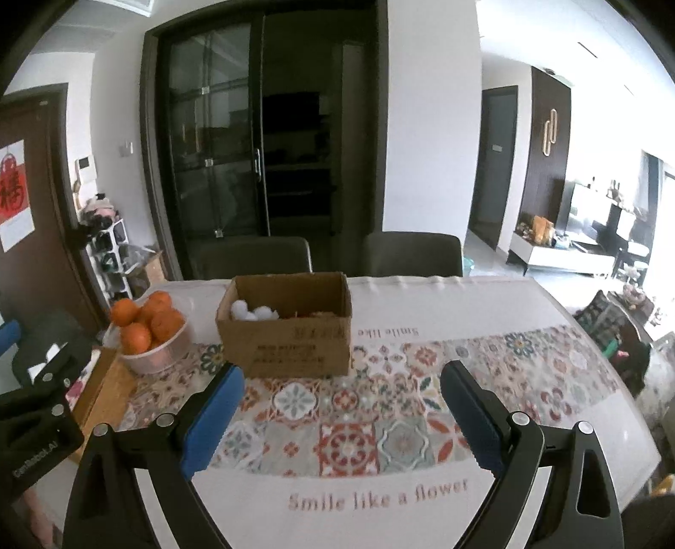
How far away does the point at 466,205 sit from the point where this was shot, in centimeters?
153.9cm
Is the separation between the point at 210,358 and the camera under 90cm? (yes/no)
yes
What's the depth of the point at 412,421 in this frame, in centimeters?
39.2cm
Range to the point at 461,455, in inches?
12.6in
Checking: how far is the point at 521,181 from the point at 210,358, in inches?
121.1in
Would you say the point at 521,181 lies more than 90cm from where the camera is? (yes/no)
yes
